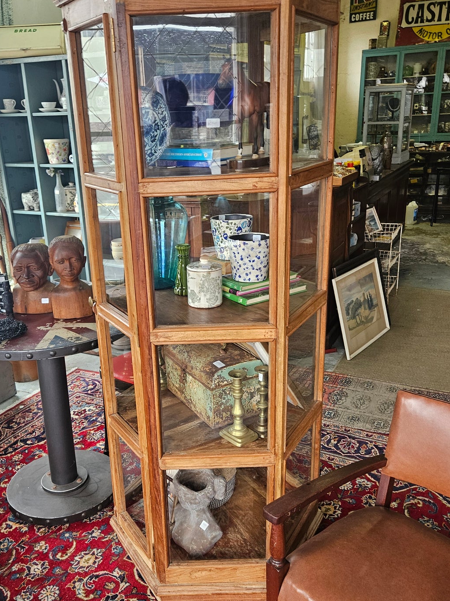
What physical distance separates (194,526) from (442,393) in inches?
79.6

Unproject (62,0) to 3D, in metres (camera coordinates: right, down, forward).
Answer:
(-0.49, -0.91, 1.72)

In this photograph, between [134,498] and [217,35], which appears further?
[134,498]

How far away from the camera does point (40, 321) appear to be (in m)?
2.37

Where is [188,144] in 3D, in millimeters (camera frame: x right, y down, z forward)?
(-105, -441, 1619)

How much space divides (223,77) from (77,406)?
2.32 m

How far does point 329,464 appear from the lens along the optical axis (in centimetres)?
277

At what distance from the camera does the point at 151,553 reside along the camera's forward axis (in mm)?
1941

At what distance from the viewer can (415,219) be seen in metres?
8.55

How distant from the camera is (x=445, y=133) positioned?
8.55 meters

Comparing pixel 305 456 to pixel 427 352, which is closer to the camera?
pixel 305 456

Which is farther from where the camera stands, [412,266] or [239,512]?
[412,266]

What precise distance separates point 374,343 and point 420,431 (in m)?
2.57

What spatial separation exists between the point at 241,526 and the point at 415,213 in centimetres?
723

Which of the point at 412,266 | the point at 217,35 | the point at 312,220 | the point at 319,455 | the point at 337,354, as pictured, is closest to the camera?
the point at 217,35

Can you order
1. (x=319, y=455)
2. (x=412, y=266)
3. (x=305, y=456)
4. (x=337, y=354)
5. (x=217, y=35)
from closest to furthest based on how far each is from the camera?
(x=217, y=35) → (x=305, y=456) → (x=319, y=455) → (x=337, y=354) → (x=412, y=266)

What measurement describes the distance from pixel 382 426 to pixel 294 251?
1762 mm

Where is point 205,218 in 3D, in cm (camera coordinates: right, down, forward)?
(-6, -26, 179)

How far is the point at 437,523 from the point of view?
7.84ft

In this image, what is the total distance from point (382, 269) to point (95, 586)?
11.8 ft

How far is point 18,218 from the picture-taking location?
421cm

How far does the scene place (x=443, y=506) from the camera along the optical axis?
98.6 inches

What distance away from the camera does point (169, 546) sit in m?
1.91
